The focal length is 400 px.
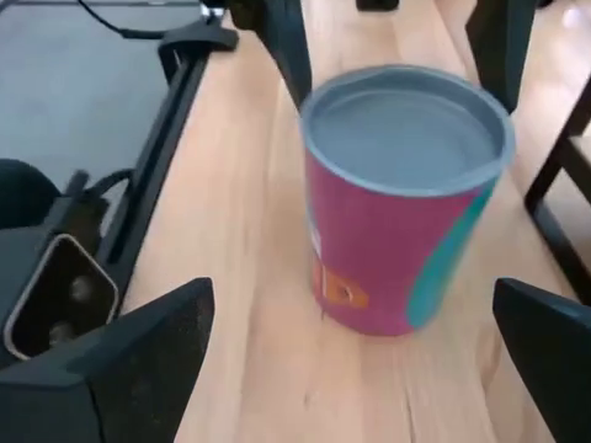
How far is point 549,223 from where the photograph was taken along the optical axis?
19.2cm

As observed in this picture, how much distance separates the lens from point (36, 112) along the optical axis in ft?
5.648

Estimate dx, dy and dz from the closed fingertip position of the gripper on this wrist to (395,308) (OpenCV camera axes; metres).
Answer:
(0.019, 0.013, 0.036)

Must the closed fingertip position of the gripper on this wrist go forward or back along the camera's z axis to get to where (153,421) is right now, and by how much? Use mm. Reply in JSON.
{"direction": "back", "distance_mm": 33}

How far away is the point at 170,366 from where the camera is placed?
8.1 centimetres

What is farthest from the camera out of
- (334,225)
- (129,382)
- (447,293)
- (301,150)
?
(301,150)

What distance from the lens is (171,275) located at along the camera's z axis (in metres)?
0.188

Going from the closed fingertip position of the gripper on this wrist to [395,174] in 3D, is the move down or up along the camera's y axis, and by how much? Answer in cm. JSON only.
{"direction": "up", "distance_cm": 3.3}

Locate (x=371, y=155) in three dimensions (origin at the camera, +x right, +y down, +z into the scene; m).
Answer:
(0.023, -0.019, 0.117)

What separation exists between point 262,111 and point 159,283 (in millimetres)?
138

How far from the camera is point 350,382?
15.2 centimetres

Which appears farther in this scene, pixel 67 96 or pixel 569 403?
pixel 67 96

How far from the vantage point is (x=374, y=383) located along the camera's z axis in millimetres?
151

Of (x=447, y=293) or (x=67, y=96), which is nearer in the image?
(x=447, y=293)

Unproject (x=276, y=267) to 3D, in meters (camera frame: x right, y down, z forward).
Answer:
(-0.008, 0.022, 0.188)

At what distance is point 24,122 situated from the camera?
5.513ft

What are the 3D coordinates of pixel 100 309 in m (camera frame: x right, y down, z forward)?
(-0.076, 0.035, 0.161)

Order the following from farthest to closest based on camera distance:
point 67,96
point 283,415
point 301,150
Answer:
point 67,96, point 301,150, point 283,415

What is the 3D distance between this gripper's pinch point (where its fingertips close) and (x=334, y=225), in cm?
2.4

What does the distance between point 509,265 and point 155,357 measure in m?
0.165

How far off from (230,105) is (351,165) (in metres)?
0.183

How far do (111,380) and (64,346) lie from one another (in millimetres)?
13

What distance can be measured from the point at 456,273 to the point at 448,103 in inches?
3.32

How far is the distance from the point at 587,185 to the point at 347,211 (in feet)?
0.381

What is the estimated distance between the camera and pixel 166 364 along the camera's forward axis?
8.0cm

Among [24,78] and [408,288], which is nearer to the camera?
[408,288]

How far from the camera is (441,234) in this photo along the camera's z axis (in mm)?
113
